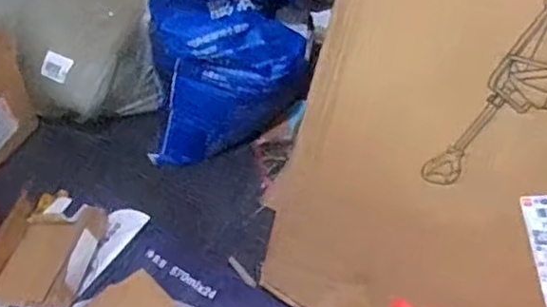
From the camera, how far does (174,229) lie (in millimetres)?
978

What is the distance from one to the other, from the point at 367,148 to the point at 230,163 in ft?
1.310

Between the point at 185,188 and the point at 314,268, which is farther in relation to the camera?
the point at 185,188

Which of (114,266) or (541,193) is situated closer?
(541,193)

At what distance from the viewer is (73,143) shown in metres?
1.081

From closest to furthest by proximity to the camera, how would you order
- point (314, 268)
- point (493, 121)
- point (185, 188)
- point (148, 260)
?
point (493, 121), point (314, 268), point (148, 260), point (185, 188)

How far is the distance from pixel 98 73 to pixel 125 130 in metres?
0.104

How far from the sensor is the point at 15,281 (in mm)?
900

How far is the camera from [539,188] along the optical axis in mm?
633

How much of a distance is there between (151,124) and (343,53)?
516 mm

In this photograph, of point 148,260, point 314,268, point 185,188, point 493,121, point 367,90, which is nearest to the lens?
point 493,121

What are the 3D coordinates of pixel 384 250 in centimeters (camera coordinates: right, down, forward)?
(12.7, 11.1, 78.1)

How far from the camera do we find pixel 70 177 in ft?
3.531

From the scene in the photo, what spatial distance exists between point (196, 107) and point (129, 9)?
22.4 cm

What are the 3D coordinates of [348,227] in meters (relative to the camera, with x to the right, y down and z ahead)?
(0.086, 0.085, 0.778)

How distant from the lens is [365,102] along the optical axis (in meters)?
0.704

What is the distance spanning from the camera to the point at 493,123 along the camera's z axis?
628mm

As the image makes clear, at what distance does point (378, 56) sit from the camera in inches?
26.62

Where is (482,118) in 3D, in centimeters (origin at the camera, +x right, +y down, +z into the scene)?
(19.5, -3.3, 63.0)

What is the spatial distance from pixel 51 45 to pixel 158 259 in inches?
16.58

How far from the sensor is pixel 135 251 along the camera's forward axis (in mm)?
912

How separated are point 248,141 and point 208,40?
0.714ft

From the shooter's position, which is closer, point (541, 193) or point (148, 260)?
point (541, 193)
